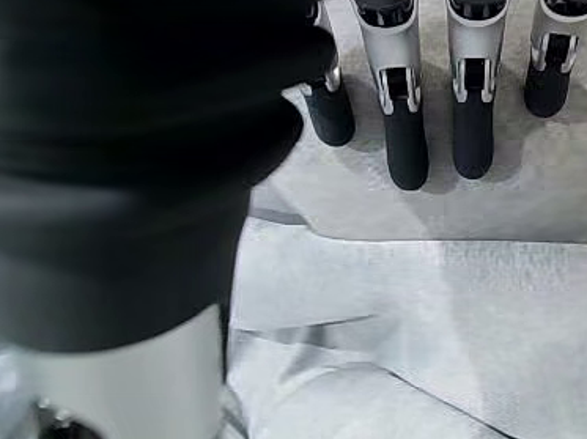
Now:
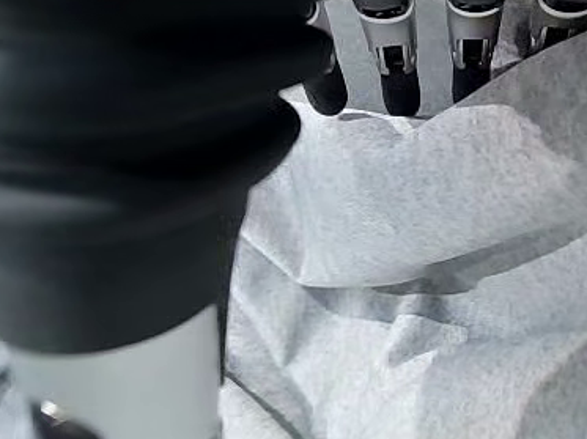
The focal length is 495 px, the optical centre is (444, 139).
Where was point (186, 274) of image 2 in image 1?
on the gripper
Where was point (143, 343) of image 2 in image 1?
on the gripper
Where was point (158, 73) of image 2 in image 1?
on the gripper
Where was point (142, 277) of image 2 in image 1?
on the gripper
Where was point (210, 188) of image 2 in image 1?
on the gripper
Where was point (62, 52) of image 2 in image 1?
on the gripper
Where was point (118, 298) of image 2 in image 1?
on the gripper
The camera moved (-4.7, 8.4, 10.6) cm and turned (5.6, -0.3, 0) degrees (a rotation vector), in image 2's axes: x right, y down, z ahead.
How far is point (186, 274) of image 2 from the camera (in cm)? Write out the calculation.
Match in image 1: it moves with the camera, so can't triangulate
Depth ≈ 6.3 cm
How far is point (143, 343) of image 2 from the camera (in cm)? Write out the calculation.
Match in image 1: it moves with the camera, so can't triangulate
Depth ≈ 6.3 cm
